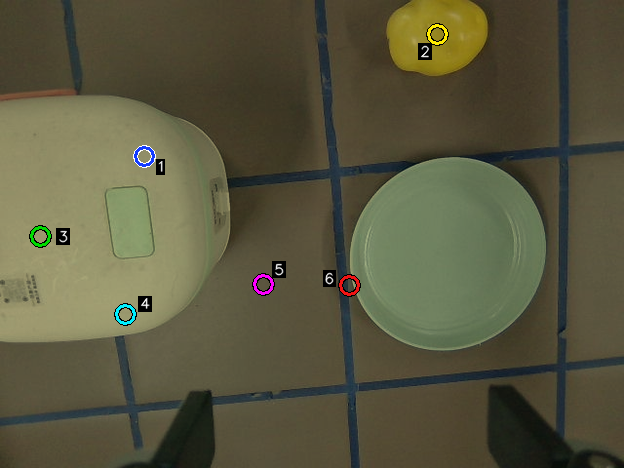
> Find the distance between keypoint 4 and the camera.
29.8 cm
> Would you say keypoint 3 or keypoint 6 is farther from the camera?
keypoint 6
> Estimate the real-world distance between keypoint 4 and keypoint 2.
34.4 cm
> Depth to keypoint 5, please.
48.6 cm
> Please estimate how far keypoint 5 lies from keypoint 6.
9.3 cm
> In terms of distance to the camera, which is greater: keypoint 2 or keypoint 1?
keypoint 2
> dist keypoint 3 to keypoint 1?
8.4 cm
